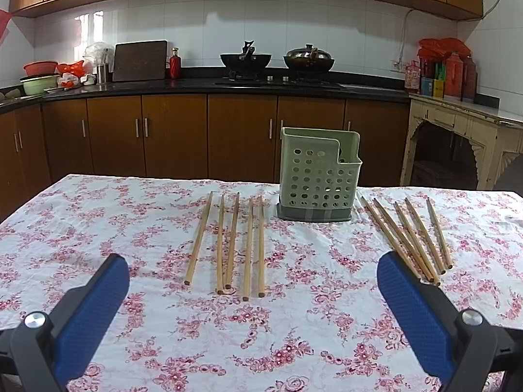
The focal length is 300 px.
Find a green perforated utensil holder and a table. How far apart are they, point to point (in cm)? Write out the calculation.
Green perforated utensil holder: at (319, 175), depth ≈ 45.7 cm
Table: at (256, 366), depth ≈ 22.7 cm
Difference across the image ≈ 19.6 cm
Depth difference = 45.7 − 22.7 = 23.0 cm
Distance = √(difference across the image² + depth difference²) = √(19.6² + 23.0²) = 30.2 cm
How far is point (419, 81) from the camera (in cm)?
191.2
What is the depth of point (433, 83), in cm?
183.3
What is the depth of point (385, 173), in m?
1.706
